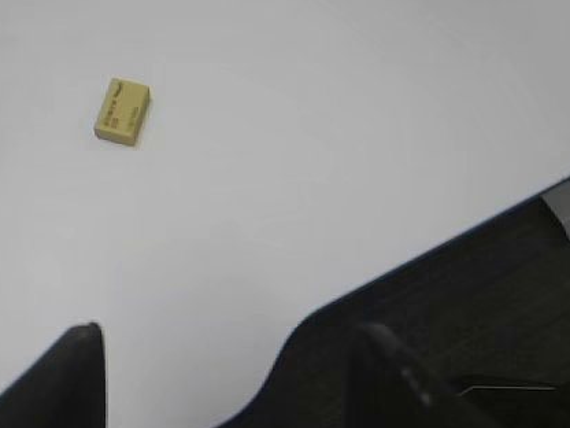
quick depth q: does the small yellow eraser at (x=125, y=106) need to go farther from the cam or closer to the cam to get to the small grey block at (x=567, y=203)?

Farther.

Does the small yellow eraser span more than 0.01 meters in width? Yes or no?

Yes.

Versus the small grey block at (x=567, y=203), is the small yellow eraser further right or further left in the image?

Left.

Which way, up or down in the image, would the small grey block at (x=567, y=203) have to slide to end up at the small yellow eraser?

Up.

